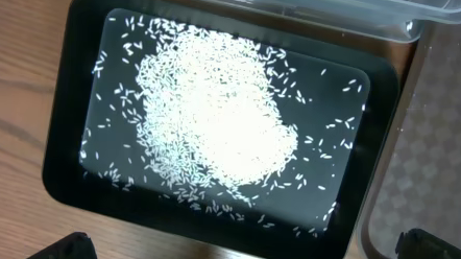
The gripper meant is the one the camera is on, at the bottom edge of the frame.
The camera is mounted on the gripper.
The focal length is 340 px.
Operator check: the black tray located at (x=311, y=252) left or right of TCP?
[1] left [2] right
2
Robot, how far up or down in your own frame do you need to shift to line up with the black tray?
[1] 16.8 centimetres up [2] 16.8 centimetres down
2
